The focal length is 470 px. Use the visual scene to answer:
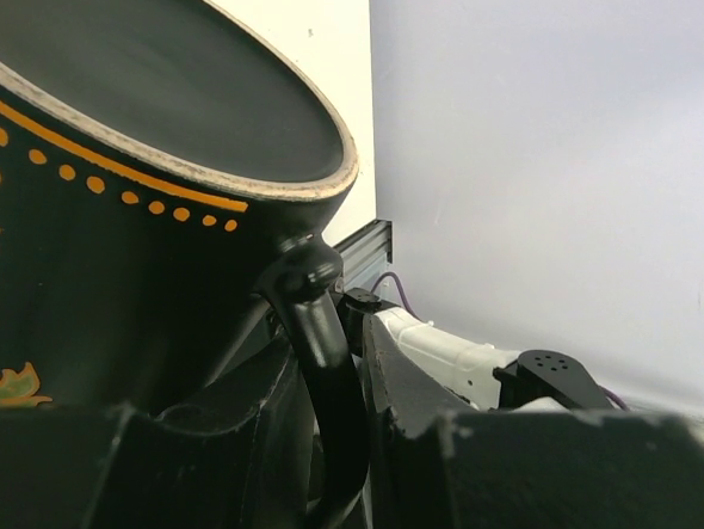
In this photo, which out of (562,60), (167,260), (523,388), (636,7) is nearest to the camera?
(167,260)

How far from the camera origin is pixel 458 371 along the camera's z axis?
52.2cm

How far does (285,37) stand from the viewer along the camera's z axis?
1.909ft

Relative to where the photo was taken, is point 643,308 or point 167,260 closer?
point 167,260

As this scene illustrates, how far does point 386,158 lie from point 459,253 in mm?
230

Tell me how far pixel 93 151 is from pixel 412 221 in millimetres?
867

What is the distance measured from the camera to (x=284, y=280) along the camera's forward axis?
0.096 metres

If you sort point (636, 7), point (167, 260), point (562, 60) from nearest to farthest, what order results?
point (167, 260) < point (636, 7) < point (562, 60)

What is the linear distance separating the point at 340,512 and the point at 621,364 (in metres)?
0.882

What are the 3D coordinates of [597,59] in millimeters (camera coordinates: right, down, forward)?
(356, -298, 673)

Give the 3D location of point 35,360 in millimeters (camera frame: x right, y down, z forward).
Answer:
(-69, 21, 101)

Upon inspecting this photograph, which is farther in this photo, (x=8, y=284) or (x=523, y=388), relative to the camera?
(x=523, y=388)

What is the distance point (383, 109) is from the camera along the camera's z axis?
0.858 meters

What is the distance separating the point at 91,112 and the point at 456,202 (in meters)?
0.829

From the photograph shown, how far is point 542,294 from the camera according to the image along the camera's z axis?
2.786 feet

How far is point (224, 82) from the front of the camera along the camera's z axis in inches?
4.39

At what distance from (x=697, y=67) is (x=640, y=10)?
10.9cm

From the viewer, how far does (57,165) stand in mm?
73

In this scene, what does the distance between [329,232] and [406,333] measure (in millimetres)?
243

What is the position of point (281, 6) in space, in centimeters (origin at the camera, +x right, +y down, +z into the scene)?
(-8.5, -31.0, 56.4)

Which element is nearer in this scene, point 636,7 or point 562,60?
point 636,7

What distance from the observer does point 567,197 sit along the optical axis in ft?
2.512

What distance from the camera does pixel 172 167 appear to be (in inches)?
2.97
